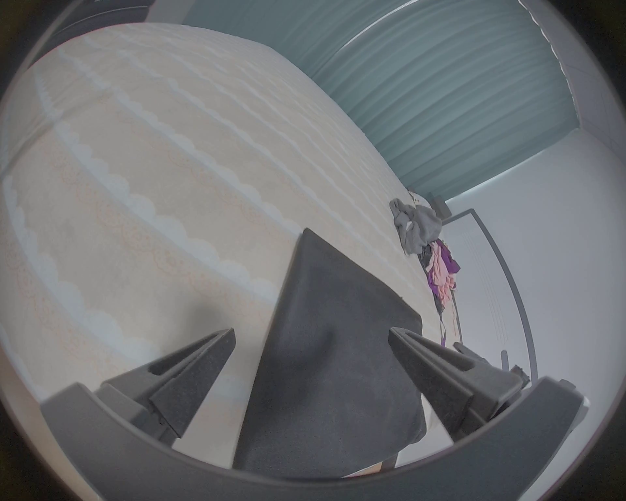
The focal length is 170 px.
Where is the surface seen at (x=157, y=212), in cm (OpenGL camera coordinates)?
(-11.0, 2.7, -9.3)

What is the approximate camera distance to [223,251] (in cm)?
12.0

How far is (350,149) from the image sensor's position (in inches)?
19.41

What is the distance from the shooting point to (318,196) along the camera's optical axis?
238mm

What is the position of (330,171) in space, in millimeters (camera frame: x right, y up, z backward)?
(33, 149, -301)

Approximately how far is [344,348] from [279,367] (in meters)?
0.07

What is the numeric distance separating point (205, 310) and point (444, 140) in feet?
5.98

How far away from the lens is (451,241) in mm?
1158

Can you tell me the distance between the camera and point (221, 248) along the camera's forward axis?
12.0cm

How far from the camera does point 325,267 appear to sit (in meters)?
0.18

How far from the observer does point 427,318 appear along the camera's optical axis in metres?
0.41

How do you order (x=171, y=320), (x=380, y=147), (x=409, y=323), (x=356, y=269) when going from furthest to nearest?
(x=380, y=147) → (x=409, y=323) → (x=356, y=269) → (x=171, y=320)

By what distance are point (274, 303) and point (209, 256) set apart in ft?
0.20

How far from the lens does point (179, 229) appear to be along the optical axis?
0.10m

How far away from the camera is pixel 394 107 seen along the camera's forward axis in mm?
1005

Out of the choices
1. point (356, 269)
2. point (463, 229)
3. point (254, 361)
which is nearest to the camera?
point (254, 361)

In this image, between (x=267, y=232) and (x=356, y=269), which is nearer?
(x=267, y=232)

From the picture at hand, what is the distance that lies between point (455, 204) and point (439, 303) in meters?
1.38

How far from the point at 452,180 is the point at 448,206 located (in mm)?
264

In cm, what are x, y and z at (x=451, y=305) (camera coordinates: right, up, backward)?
(87.3, -34.3, -85.0)

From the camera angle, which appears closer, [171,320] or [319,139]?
[171,320]

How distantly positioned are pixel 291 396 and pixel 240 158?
0.738ft

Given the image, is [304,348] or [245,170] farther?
[245,170]
